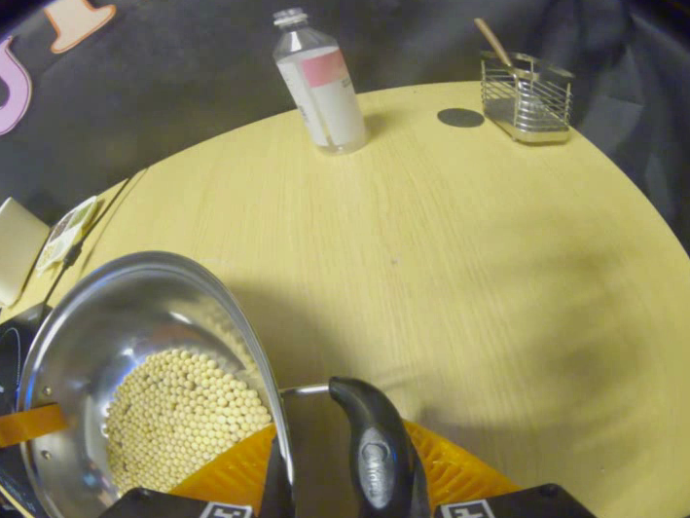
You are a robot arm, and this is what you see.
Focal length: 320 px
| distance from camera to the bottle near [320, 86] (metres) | 0.25 |
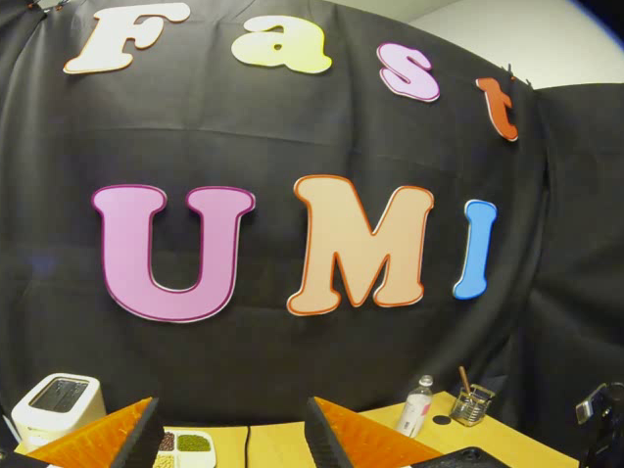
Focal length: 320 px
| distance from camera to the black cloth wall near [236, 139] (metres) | 0.56 |
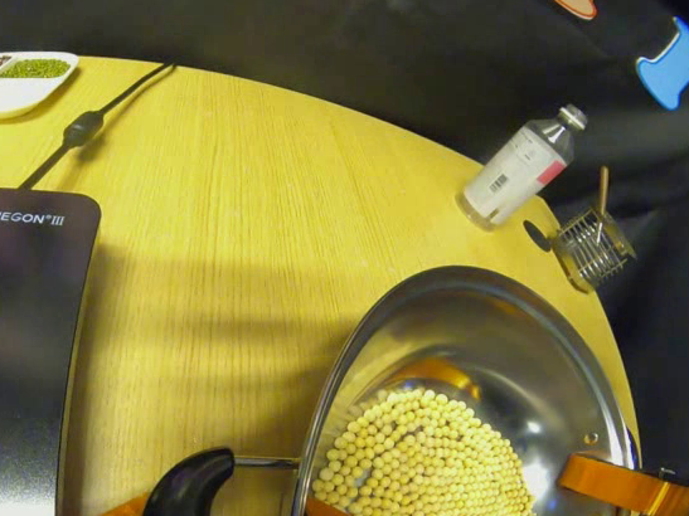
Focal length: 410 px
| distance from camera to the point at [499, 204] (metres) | 0.40 |
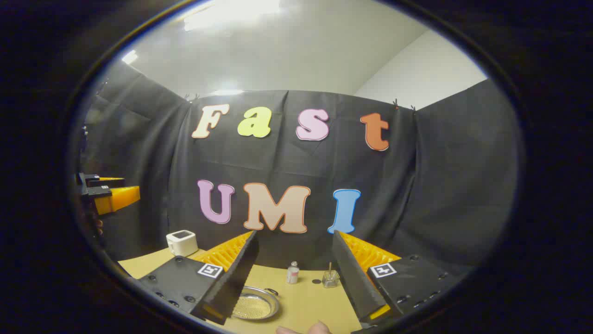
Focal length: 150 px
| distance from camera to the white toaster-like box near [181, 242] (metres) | 0.60 |
